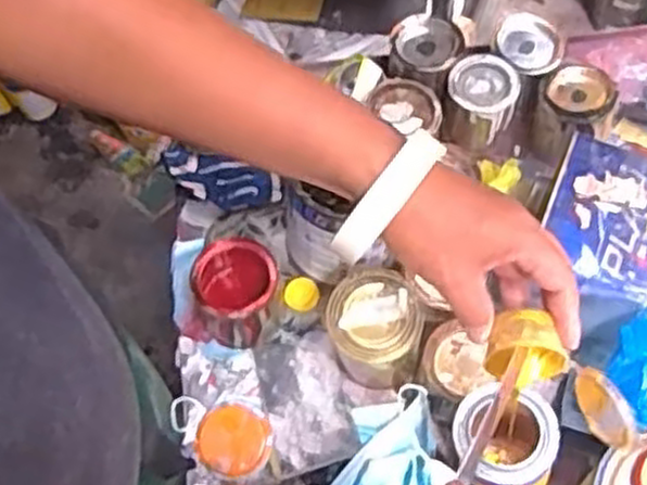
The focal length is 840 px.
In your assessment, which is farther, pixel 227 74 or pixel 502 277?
pixel 502 277

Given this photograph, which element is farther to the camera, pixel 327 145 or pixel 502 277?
pixel 502 277

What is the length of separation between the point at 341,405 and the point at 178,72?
0.38 metres

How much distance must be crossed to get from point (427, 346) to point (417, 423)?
0.07m

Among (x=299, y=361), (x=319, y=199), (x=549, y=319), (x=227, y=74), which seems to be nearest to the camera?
(x=227, y=74)

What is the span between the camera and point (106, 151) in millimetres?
1699

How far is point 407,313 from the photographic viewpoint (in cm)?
63.6

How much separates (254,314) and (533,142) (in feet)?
1.12

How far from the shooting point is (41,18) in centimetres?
41.5

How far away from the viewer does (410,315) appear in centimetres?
63.7

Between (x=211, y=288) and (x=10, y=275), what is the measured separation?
35.2 centimetres

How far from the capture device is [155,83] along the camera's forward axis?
43.5cm

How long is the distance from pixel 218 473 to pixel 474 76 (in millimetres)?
434

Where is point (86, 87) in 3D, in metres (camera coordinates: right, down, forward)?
(-0.122, -0.080, 0.443)

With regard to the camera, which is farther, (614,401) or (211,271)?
(211,271)

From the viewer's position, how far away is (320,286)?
0.76 metres

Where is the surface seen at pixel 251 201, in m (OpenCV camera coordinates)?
(-0.068, -0.039, 0.802)

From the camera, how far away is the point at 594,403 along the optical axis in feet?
1.56

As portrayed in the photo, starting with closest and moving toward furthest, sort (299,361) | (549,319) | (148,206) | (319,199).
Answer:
1. (549,319)
2. (319,199)
3. (299,361)
4. (148,206)

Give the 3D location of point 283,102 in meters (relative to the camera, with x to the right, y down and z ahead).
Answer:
(-0.020, -0.073, 0.441)

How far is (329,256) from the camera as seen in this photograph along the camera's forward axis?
726 mm

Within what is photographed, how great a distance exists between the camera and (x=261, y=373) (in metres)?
0.73

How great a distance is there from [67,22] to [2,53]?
4.1 centimetres
